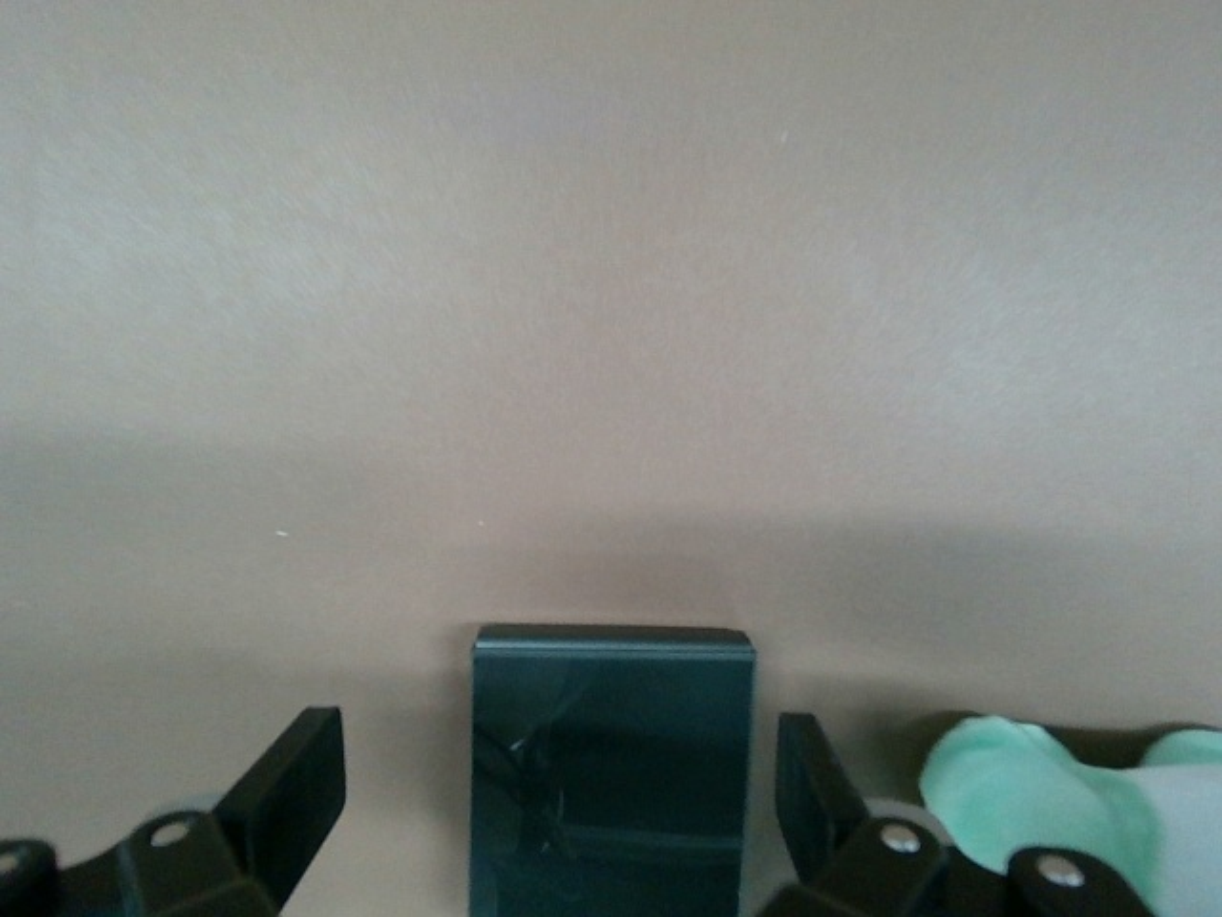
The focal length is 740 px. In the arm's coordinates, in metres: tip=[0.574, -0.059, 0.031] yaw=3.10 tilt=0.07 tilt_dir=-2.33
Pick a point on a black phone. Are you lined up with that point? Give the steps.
Black phone: at (611, 767)
Spot straight below the gripper: (567, 692)
Error right in the picture ≈ 0.011 m
Error up in the picture ≈ -0.021 m
Picture right, in the arm's axes = (cos(yaw), sin(yaw)) = (cos(3.10), sin(3.10)) = (-0.999, 0.042)
Picture up, in the arm's axes = (-sin(yaw), cos(yaw)) = (-0.042, -0.999)
Move = error right × picture right + error up × picture up = 0.011 × (-0.999, 0.042) + (-0.021) × (-0.042, -0.999) = (-0.010, 0.021) m
Goal = tip + move = (0.574, -0.059) + (-0.010, 0.021) = (0.564, -0.038) m
Length of the move = √((-0.010)² + 0.021²) = 0.023 m
Lined up (within 0.02 m)? 0.023 ≥ 0.02, so no
